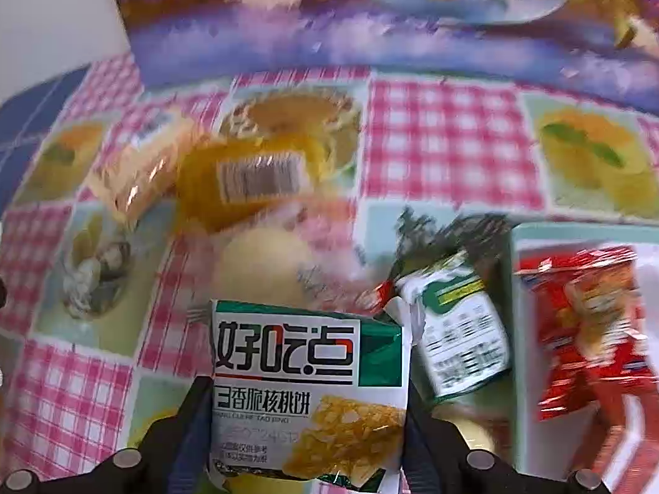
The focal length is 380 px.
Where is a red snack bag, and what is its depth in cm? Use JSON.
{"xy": [589, 331], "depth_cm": 13.1}
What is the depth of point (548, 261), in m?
0.165
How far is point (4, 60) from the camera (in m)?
0.424
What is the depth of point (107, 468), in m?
0.069
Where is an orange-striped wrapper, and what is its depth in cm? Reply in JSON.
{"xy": [143, 169], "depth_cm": 24.4}
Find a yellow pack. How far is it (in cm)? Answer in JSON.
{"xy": [255, 178], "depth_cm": 20.4}
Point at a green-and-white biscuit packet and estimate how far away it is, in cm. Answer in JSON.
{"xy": [308, 393], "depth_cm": 10.3}
